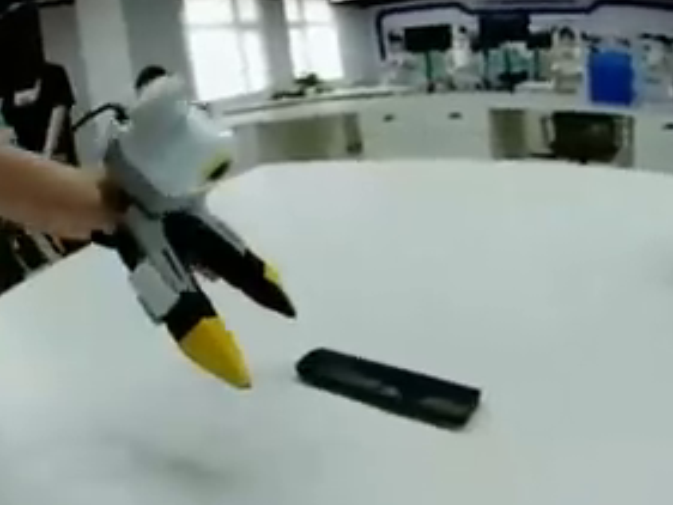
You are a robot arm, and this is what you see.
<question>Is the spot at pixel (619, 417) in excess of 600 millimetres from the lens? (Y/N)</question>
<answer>N.</answer>
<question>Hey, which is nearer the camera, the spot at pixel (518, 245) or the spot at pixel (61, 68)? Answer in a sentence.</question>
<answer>In the depth comparison of the spot at pixel (518, 245) and the spot at pixel (61, 68), the closer one is the spot at pixel (518, 245).</answer>
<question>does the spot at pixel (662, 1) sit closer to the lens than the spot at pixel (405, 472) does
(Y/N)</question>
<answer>N.</answer>
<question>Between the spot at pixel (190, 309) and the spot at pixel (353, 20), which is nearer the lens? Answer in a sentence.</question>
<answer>For the spot at pixel (353, 20) versus the spot at pixel (190, 309), closer to the camera is the spot at pixel (190, 309).</answer>
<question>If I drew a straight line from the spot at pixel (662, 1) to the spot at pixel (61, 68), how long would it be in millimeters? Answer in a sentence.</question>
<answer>Between the spot at pixel (662, 1) and the spot at pixel (61, 68), the distance is 5075 millimetres.</answer>
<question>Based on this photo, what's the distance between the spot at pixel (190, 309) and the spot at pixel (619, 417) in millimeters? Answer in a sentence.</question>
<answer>The distance of the spot at pixel (190, 309) from the spot at pixel (619, 417) is about 294 millimetres.</answer>
